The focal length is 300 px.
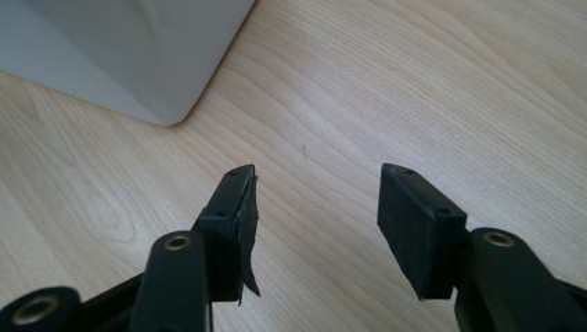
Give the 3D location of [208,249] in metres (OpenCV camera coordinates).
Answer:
(-0.020, 0.020, 0.071)

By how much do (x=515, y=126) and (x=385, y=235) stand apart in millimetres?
121

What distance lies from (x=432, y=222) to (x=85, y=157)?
0.199m

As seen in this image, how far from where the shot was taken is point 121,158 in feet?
0.598

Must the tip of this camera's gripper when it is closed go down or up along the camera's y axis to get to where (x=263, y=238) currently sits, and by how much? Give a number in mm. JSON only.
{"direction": "down", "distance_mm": 29}

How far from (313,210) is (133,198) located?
4.08 inches

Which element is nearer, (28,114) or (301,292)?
(301,292)

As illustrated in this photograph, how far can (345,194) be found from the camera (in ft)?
0.530

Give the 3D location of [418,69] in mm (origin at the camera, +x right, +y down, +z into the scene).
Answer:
(77, -59, 183)

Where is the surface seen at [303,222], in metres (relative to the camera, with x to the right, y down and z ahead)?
(0.006, 0.029, 0.159)

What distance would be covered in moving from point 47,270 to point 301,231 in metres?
0.140

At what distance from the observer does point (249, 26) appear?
208 millimetres

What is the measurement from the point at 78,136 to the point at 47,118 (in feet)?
0.096

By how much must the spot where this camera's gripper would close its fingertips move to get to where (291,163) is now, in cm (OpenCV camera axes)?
(-0.9, -1.0, 5.8)

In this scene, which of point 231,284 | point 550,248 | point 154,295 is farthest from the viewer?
point 550,248

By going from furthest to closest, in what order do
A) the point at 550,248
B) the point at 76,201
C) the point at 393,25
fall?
the point at 393,25
the point at 76,201
the point at 550,248

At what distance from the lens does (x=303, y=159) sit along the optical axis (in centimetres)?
17.1

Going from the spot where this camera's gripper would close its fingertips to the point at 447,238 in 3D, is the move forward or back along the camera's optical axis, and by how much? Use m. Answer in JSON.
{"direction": "back", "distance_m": 0.042}

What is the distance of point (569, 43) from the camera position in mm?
178

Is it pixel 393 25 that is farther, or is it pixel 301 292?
pixel 393 25

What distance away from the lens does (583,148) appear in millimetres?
156

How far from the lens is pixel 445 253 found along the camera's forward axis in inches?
2.81

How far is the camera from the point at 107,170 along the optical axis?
180mm

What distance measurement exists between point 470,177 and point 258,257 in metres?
0.119

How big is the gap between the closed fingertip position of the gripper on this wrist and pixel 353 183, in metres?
0.056

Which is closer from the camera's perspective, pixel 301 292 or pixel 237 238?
pixel 237 238

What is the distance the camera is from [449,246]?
7.1 centimetres
